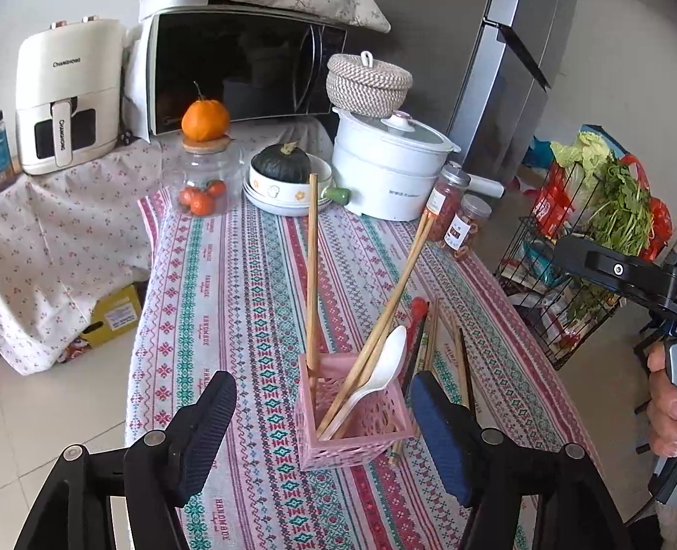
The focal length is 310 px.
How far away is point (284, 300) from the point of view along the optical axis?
0.402m

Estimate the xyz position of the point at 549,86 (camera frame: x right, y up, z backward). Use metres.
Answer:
(1.005, 0.916, -0.989)

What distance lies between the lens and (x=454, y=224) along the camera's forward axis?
1.777ft

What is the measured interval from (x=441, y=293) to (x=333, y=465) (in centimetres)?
33.4

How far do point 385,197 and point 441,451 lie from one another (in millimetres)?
522

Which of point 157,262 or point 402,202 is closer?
point 157,262

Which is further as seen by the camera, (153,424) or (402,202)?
(402,202)

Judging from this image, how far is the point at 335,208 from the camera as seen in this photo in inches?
23.96

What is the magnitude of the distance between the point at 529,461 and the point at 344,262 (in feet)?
1.438

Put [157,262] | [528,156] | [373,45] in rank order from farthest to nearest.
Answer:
[528,156] → [373,45] → [157,262]

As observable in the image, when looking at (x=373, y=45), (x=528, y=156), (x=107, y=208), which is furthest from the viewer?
(x=528, y=156)

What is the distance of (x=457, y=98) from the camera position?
657mm

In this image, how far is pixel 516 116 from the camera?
2.814 ft

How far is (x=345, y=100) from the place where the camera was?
528mm

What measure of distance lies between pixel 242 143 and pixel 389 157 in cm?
36.8

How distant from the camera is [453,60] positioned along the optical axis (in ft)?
2.005

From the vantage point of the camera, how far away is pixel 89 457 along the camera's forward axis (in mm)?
53

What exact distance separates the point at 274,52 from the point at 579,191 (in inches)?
27.06

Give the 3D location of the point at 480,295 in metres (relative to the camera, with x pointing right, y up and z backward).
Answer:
(0.254, -0.033, -0.508)

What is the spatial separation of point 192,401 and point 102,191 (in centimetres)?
48.5

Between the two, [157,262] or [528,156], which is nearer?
[157,262]

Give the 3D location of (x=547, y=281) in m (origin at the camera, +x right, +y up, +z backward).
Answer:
(0.465, -0.006, -0.567)

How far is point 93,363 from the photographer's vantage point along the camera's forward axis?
53.3 cm
